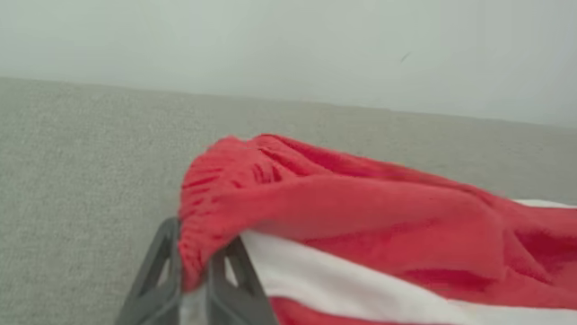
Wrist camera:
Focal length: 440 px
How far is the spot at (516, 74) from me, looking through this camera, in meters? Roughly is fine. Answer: 0.66 meters.
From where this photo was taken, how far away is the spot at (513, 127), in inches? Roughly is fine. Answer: 19 inches.
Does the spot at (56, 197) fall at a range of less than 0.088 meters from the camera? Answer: No.
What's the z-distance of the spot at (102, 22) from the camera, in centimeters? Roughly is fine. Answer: 45 centimeters.
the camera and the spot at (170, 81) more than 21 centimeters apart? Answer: Yes.
